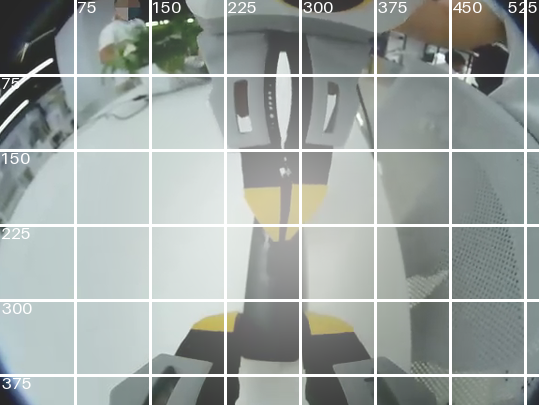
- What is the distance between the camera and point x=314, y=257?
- 14.8 cm
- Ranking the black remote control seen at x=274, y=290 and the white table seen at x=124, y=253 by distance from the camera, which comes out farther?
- the white table
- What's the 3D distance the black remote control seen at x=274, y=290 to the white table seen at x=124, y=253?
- 15.3 cm
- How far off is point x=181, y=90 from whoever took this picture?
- 53.9 cm
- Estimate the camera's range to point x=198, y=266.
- 14.7 cm
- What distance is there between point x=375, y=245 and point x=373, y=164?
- 11.9 cm
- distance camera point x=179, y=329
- 11.2 cm
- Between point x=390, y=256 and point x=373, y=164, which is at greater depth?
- point x=373, y=164
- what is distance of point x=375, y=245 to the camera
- 15.1 cm
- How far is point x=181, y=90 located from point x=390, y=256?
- 70.3 cm
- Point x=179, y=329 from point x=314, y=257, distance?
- 11.9 cm
